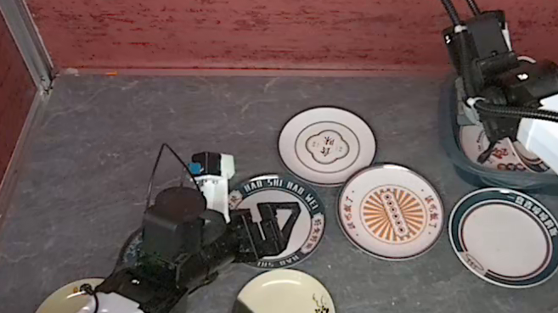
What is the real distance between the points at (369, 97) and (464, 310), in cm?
46.3
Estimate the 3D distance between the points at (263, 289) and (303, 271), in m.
0.069
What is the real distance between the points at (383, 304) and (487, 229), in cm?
22.3
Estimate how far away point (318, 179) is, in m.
1.061
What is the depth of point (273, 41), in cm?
122.0
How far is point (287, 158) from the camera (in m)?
1.089
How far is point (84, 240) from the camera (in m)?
1.000
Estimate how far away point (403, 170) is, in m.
1.084
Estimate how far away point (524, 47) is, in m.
1.227
